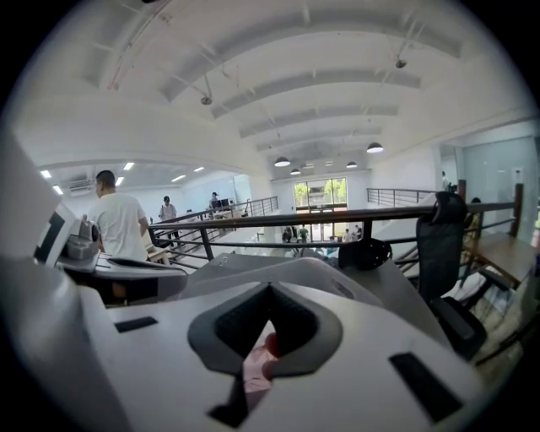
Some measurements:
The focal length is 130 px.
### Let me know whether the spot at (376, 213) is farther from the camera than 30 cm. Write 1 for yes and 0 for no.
1

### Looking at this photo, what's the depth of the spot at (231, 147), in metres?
~3.819 m

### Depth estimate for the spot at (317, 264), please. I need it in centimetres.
~33.0 cm

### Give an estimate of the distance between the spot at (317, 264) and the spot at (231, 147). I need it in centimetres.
~452.4 cm

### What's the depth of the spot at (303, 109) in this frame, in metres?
~3.158 m

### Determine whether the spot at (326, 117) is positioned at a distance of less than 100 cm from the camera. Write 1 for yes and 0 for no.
0

